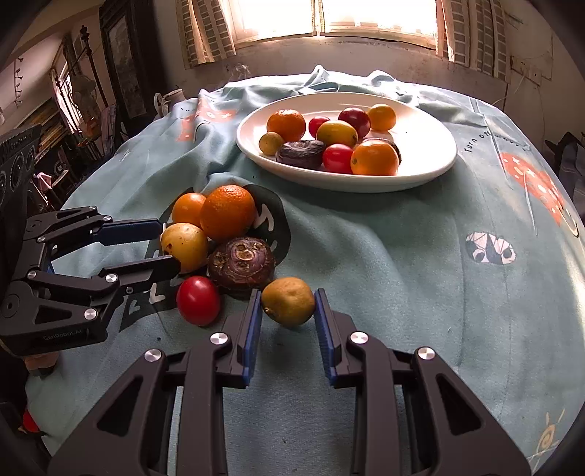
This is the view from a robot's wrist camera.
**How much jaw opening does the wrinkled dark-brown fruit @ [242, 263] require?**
roughly 4.2 centimetres

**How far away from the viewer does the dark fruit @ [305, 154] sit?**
roughly 18.5 centimetres

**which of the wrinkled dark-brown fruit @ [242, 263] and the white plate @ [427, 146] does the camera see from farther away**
the white plate

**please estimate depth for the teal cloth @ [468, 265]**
roughly 12.3 centimetres

